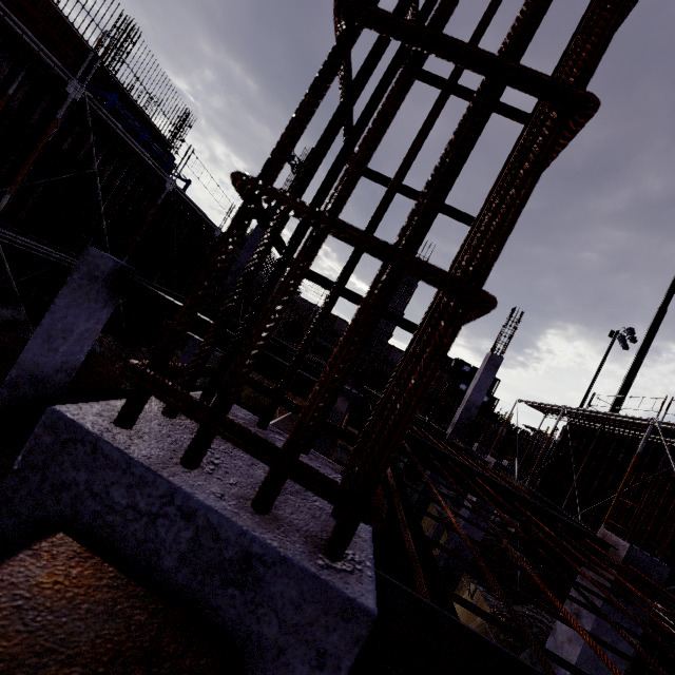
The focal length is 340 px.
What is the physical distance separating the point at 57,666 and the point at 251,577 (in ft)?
0.73

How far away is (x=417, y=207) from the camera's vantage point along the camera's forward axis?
0.62 m

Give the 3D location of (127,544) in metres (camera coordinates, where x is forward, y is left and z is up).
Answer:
(0.52, 0.32, -0.32)

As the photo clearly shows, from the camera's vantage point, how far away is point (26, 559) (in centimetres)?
46

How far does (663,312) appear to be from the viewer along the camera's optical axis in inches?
560

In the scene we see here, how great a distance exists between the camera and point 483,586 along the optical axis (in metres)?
10.6

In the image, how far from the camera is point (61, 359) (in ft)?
19.7

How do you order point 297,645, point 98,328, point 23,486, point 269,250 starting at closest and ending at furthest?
1. point 297,645
2. point 23,486
3. point 269,250
4. point 98,328

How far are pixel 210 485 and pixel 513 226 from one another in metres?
0.70

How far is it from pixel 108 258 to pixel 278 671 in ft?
23.3

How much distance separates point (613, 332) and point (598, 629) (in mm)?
32739

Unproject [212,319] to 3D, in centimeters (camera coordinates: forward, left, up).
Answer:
(1098, 406, 60)

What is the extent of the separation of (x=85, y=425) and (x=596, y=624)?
7156 mm

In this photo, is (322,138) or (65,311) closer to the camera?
(322,138)

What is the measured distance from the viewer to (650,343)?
1415cm

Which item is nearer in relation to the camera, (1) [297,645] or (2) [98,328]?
(1) [297,645]

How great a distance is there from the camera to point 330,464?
41.4 inches

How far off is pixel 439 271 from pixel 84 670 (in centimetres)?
69

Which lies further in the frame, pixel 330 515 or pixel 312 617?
pixel 330 515

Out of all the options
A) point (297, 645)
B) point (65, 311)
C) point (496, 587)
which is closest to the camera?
point (297, 645)

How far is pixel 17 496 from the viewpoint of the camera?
54 cm

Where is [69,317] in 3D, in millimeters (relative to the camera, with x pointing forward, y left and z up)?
(5953, 4735, 344)

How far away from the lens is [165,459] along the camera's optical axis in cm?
58
